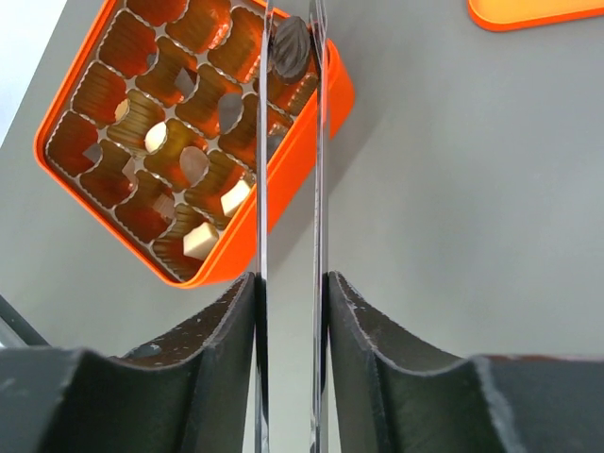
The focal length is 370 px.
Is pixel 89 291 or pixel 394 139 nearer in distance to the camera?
pixel 394 139

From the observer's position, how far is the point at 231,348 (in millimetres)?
86

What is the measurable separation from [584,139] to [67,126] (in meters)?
0.362

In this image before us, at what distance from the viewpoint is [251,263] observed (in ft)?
0.936

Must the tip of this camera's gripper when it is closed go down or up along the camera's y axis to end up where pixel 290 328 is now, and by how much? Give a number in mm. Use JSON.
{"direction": "down", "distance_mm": 53}

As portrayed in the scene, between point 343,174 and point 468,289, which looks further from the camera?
point 343,174

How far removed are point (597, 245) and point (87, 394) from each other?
26.5cm

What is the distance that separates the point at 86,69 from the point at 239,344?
0.278 metres

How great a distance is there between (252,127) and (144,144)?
3.92 inches

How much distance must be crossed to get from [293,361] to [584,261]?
19.9cm

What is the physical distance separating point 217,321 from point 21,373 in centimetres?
6.1

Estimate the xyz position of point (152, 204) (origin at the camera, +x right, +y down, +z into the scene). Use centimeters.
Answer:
(-11.7, -2.0, 28.8)

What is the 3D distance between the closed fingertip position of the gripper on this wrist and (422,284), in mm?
129

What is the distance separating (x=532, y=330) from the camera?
0.224 meters

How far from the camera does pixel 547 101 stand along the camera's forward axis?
0.226 meters

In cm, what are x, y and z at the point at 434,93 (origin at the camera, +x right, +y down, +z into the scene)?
(8.9, -9.1, 24.7)

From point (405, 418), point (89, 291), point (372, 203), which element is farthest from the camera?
point (89, 291)

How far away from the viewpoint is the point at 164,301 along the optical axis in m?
0.309

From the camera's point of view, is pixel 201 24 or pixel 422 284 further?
pixel 201 24

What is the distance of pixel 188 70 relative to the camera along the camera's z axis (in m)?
0.275

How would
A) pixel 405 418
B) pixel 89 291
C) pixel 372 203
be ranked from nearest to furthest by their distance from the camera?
1. pixel 405 418
2. pixel 372 203
3. pixel 89 291

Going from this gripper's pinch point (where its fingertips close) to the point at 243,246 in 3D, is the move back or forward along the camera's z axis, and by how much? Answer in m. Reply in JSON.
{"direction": "forward", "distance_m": 0.106}

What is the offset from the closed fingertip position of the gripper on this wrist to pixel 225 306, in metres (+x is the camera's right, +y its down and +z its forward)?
(-0.018, 0.001, -0.045)

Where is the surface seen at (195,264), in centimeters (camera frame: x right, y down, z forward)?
(-7.7, 2.5, 26.8)

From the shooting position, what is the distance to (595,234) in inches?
8.48

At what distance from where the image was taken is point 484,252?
234mm

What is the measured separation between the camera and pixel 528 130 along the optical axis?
22.9cm
